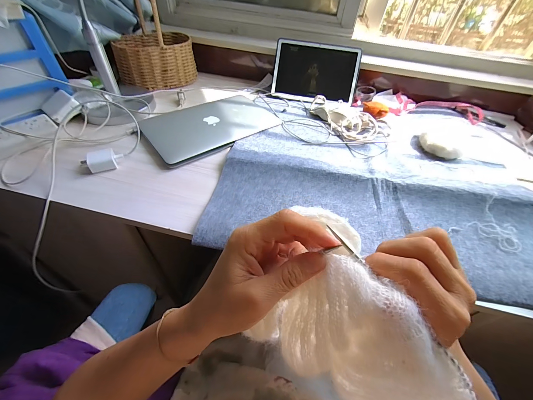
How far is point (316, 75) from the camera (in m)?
0.68
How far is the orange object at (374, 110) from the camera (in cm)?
63.1
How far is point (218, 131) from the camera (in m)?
0.56
